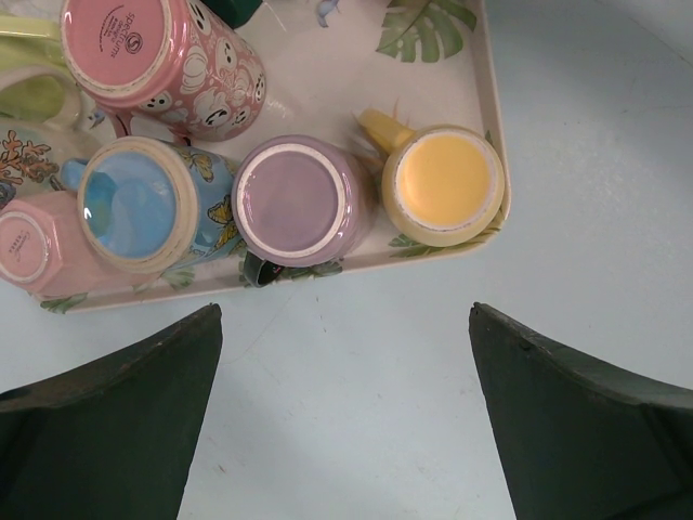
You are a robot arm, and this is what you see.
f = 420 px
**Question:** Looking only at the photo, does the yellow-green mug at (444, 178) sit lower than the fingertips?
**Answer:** No.

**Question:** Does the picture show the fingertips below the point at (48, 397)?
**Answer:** No.

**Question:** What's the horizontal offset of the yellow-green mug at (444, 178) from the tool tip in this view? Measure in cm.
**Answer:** Estimate: 5.3 centimetres right.

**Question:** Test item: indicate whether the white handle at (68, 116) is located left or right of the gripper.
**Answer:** I'd say left.

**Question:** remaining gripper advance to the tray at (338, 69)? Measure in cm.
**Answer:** Around 24.9 centimetres forward.

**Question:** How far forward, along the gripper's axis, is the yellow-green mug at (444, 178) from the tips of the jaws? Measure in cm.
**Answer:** Estimated 10.0 centimetres.

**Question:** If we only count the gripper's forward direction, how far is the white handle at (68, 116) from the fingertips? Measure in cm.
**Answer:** It's 25.3 centimetres.

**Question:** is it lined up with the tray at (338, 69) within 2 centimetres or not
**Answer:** no

